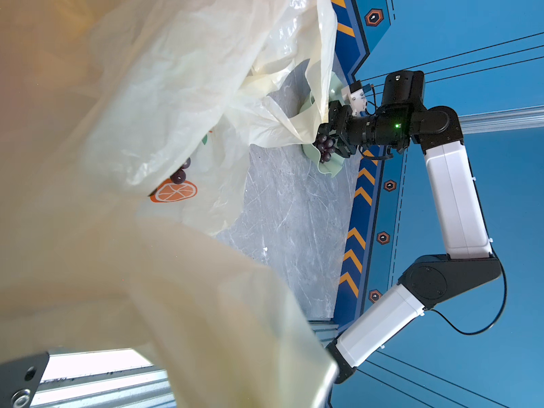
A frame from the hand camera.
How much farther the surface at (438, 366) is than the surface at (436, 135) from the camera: 28.1 cm.
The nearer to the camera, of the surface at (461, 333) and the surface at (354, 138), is the surface at (354, 138).
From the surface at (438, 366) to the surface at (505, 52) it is 80.9 cm.
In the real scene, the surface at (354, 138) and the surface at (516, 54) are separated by 51.5 cm, point to point.
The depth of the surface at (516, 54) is 60.4 cm.
